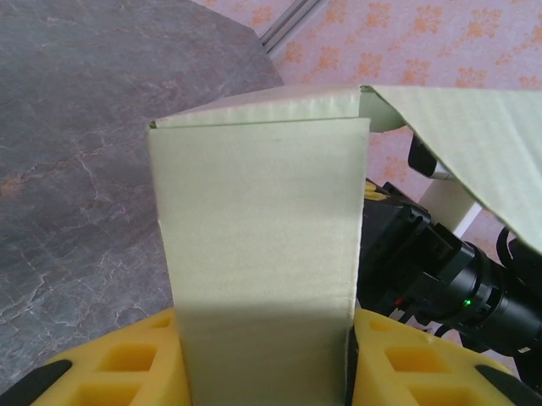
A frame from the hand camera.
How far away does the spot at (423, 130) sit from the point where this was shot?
5.9 cm.
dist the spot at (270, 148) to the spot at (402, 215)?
15.6 cm.
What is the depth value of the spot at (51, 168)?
27.2 cm.
